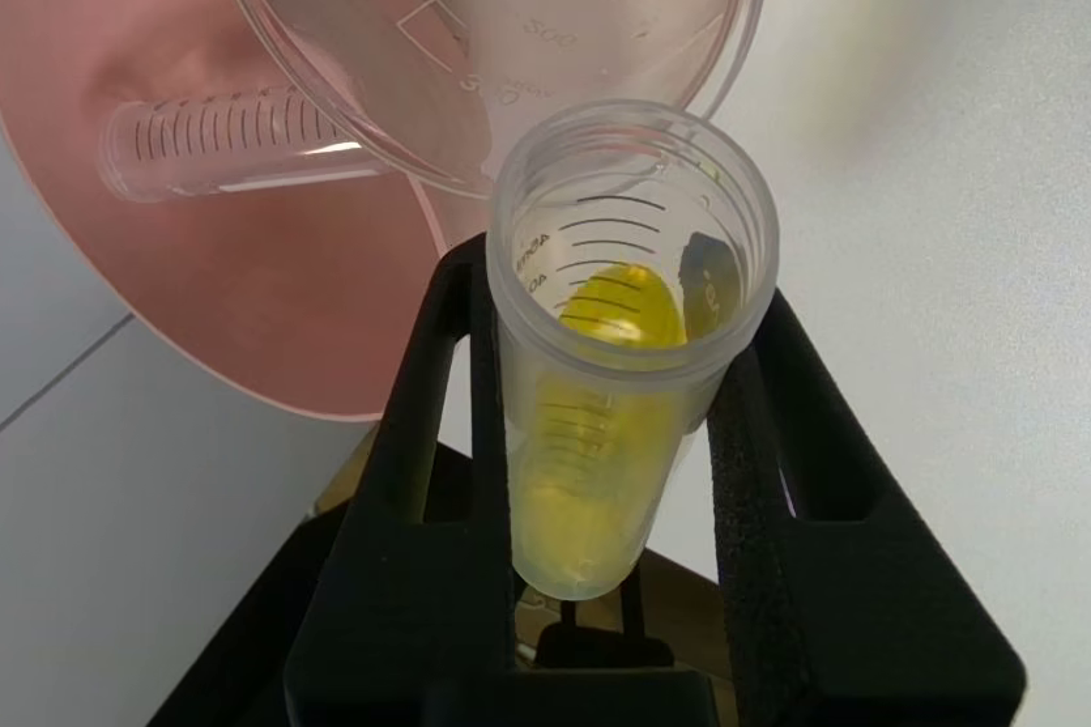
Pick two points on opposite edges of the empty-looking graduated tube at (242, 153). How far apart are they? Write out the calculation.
Physical size ≈ 2.7 cm
Endpoints: (236, 94), (246, 188)
Size in the image = √((246 - 236)² + (188 - 94)²) = 95 px
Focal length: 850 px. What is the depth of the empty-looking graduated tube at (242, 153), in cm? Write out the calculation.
Distance from the camera = focal length · physical size / size in the image = 850 · 2.7 / 95 = 24.2 cm
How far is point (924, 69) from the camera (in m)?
0.194
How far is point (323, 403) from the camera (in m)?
0.259
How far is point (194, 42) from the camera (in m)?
0.258
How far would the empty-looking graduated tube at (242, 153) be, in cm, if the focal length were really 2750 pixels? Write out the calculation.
Distance from the camera = focal length · physical size / size in the image = 2750 · 2.7 / 95 = 78.2 cm
